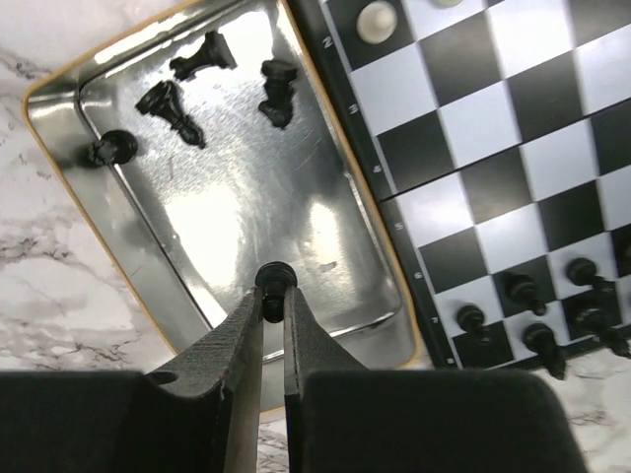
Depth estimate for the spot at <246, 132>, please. approximately 219 mm
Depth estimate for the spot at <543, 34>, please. approximately 193 mm
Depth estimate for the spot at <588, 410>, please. approximately 300 mm
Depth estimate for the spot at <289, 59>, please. approximately 204 mm
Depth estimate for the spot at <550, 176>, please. approximately 218 mm
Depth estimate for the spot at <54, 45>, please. approximately 203 mm
